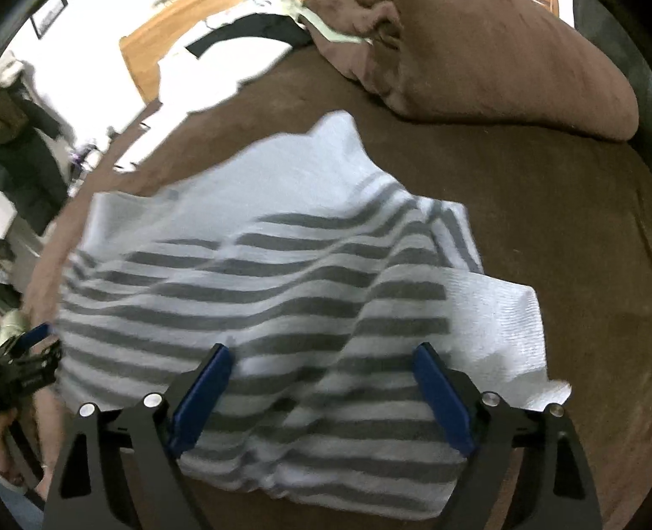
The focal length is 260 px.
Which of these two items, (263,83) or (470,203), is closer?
(470,203)

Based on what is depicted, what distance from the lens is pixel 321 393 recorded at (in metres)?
0.104

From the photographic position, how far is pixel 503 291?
4.77 inches

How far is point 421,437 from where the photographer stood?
0.279 feet

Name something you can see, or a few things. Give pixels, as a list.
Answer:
- wooden headboard (153, 47)

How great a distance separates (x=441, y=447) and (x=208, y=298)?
138 mm

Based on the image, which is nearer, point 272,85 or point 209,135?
point 209,135

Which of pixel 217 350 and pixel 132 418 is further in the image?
pixel 217 350

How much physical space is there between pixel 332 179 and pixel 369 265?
0.236 ft

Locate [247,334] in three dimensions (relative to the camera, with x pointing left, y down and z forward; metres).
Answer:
(0.038, 0.033, 0.117)

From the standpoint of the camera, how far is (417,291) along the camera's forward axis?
0.119m

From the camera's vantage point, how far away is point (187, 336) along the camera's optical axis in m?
0.121

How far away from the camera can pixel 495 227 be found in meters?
0.152

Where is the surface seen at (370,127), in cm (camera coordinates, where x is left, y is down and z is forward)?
(-5.1, -15.6, 26.2)

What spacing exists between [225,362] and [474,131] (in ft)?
0.965

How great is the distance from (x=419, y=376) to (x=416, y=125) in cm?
25.4

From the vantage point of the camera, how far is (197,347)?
0.119m

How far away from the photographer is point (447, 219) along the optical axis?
6.11 inches
